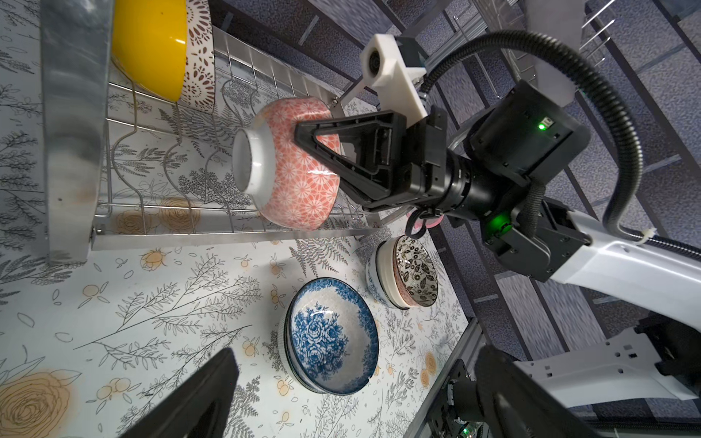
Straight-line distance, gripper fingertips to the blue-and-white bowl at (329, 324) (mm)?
It's 245 millimeters.

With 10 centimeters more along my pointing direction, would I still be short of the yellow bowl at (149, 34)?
yep

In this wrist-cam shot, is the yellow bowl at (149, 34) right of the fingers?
nope

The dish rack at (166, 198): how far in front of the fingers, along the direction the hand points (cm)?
Around 19 centimeters forward.

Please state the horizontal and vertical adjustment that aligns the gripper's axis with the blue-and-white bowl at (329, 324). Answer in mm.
You'd move 32 millimeters to the left and 176 millimeters down.

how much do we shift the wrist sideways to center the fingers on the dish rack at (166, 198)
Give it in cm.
Close to 21 centimeters to the left.

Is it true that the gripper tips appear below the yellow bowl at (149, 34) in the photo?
Yep.

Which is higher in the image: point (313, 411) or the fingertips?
In the image, the fingertips appear higher than point (313, 411).

